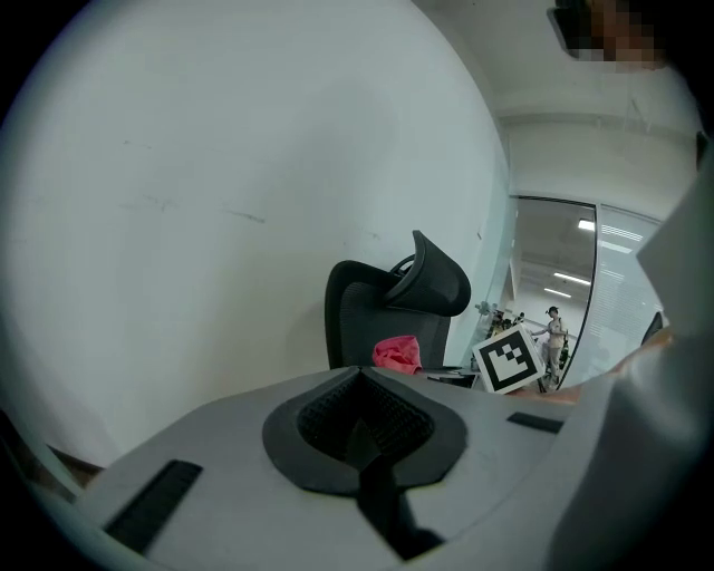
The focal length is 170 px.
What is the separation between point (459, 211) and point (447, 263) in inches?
16.01

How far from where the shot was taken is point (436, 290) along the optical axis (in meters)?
0.419

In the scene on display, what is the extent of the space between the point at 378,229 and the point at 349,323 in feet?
0.836

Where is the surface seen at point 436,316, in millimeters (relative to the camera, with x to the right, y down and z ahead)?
(274, 108, 546)

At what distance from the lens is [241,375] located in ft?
0.948

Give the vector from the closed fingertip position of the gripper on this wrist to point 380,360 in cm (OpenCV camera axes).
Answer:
(2.7, 6.2, 13.1)

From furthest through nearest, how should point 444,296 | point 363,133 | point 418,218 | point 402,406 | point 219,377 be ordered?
point 418,218
point 444,296
point 363,133
point 219,377
point 402,406

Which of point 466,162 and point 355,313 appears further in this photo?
point 466,162

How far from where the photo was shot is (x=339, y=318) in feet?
0.935

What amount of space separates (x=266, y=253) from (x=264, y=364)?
0.234 meters

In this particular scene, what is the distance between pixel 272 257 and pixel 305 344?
0.207 meters

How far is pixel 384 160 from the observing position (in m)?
0.378

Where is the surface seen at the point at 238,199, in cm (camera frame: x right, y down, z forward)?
(-20.1, -14.5, 23.0)

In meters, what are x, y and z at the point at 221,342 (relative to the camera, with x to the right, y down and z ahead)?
(-0.258, 0.110, 0.259)

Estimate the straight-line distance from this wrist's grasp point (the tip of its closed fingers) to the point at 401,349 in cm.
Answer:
15.9

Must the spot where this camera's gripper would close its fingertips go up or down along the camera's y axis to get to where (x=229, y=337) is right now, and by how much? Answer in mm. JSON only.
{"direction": "down", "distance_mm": 46}

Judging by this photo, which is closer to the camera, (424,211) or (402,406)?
(402,406)

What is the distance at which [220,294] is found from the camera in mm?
246

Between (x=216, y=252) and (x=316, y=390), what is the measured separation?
0.937 ft

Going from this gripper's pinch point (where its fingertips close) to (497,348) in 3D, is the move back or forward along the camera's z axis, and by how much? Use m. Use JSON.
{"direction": "forward", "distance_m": 0.040}

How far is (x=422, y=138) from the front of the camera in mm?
436

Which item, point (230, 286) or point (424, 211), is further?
point (424, 211)

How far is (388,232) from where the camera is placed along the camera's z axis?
442 mm

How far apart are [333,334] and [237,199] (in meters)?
0.279

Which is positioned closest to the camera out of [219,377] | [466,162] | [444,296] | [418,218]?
[219,377]

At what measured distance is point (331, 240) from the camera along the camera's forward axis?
1.156ft

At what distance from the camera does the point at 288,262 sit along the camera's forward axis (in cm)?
30.9
